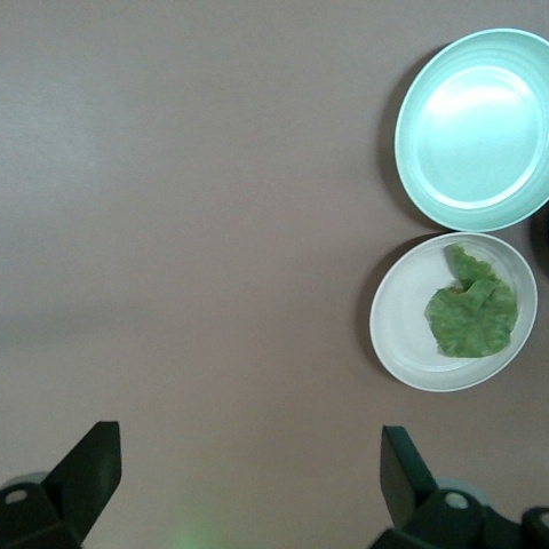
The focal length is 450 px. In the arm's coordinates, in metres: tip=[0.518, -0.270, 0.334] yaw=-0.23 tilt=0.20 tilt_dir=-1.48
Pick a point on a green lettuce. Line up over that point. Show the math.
Green lettuce: pixel (472, 317)
Going straight down, the gripper lands at: (249, 250)
Offset right in the image: about 0.261 m
Offset up in the image: about -0.089 m
Image right, in the arm's axes = (cos(yaw), sin(yaw)) = (cos(-0.23), sin(-0.23)) = (0.974, -0.228)
Image up, in the arm's axes = (-sin(yaw), cos(yaw)) = (0.228, 0.974)
Move = offset right * image right + offset up * image up = 0.261 * (0.974, -0.228) + (-0.089) * (0.228, 0.974) = (0.234, -0.146) m
Goal = tip + move = (0.518, -0.270) + (0.234, -0.146) = (0.752, -0.416) m
Distance to move = sqrt(0.234^2 + (-0.146)^2) = 0.276 m
Lined up before the move (within 0.02 m)? 0.276 >= 0.02, so no
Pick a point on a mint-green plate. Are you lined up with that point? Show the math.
Mint-green plate: pixel (490, 128)
Going straight down, the gripper lands at: (249, 250)
Offset right in the image: about 0.258 m
Offset up in the image: about 0.124 m
Image right, in the arm's axes = (cos(yaw), sin(yaw)) = (cos(-0.23), sin(-0.23)) = (0.974, -0.228)
Image up, in the arm's axes = (-sin(yaw), cos(yaw)) = (0.228, 0.974)
Move = offset right * image right + offset up * image up = 0.258 * (0.974, -0.228) + 0.124 * (0.228, 0.974) = (0.280, 0.062) m
Goal = tip + move = (0.518, -0.270) + (0.280, 0.062) = (0.798, -0.208) m
Distance to move = sqrt(0.280^2 + 0.062^2) = 0.287 m
Lined up (within 0.02 m)? 0.287 >= 0.02, so no
